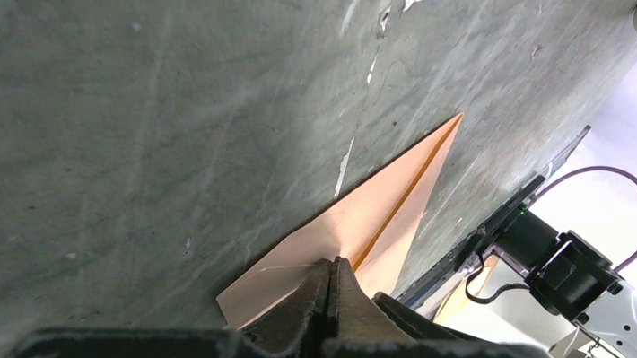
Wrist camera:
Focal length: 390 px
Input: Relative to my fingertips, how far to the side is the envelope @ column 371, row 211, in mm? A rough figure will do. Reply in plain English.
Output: Laterally, the envelope @ column 371, row 211 lies away from the gripper tips by 15mm right.
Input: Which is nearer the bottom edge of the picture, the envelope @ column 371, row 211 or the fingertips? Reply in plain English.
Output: The fingertips are closer to the bottom edge than the envelope @ column 371, row 211.
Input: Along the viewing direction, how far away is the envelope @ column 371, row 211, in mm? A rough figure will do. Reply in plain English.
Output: Seen from the camera, the envelope @ column 371, row 211 lies at a depth of 150mm.
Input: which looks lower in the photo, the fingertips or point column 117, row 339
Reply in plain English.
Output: In the photo, point column 117, row 339 appears lower than the fingertips.
